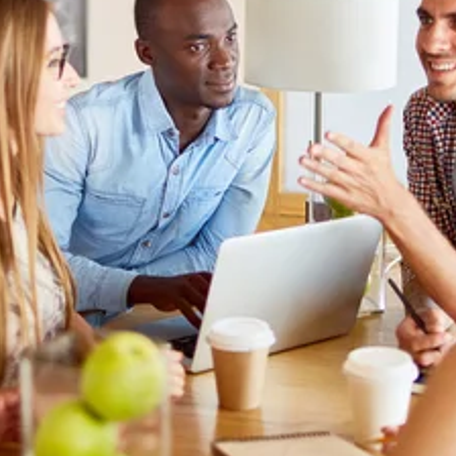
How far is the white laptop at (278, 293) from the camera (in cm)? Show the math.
Endpoints: (190, 370), (378, 223)
Actual span ≈ 38.4 cm
Span in pixels = √((378 - 190)² + (370 - 223)²) = 239 px
Focal length ≈ 1180 px
Depth = focal length · actual span / span in pixels = 1180 · 38.4 / 239 = 189.6 cm
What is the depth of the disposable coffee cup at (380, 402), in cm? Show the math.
Endpoints: (372, 346), (372, 445)
Actual span ≈ 13.0 cm
Span in pixels = 445 - 346 = 99 px
Depth = focal length · actual span / span in pixels = 1180 · 13.0 / 99 = 154.9 cm
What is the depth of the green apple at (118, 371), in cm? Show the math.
Endpoints: (123, 331), (123, 422)
Actual span ≈ 8.1 cm
Span in pixels = 422 - 331 = 91 px
Depth = focal length · actual span / span in pixels = 1180 · 8.1 / 91 = 105.0 cm
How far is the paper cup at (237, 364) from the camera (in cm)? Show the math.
Endpoints: (241, 317), (241, 412)
Actual span ≈ 13.4 cm
Span in pixels = 412 - 317 = 95 px
Depth = focal length · actual span / span in pixels = 1180 · 13.4 / 95 = 166.4 cm
